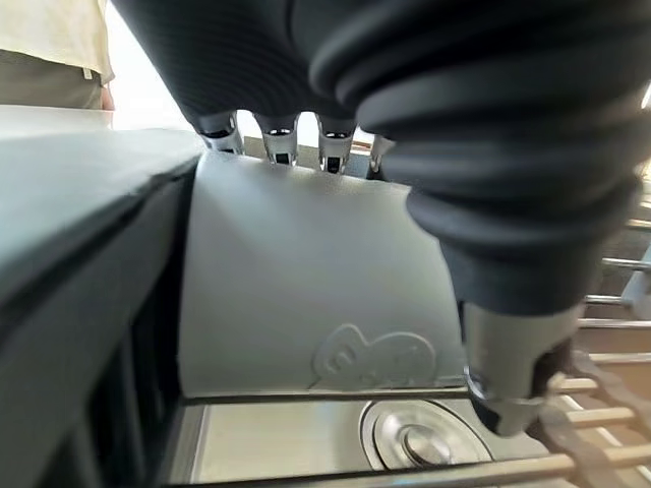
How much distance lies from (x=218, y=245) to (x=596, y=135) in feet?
0.28

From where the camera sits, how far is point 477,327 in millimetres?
79

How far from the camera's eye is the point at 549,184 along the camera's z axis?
0.179ft

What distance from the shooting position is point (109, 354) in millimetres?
61

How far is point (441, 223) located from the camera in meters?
0.07

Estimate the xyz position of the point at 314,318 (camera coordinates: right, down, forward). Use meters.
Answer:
(-0.005, 0.017, 0.092)

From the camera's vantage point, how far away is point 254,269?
89 mm

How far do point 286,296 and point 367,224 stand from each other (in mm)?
34

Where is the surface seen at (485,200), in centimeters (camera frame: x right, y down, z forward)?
(2.9, -1.2, 6.0)

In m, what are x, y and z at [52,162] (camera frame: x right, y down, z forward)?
(-0.076, -0.027, 0.086)

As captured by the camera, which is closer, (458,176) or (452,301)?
(458,176)

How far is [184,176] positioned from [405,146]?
0.237 feet

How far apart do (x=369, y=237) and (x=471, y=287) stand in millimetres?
34

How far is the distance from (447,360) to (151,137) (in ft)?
0.52

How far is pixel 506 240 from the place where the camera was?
6.1cm

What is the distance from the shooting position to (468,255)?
6.8cm

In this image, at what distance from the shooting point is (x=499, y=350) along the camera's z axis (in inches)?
3.10

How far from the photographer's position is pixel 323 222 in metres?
0.10

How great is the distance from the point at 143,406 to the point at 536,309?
0.303 feet

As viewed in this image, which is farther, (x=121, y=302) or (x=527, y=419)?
(x=527, y=419)
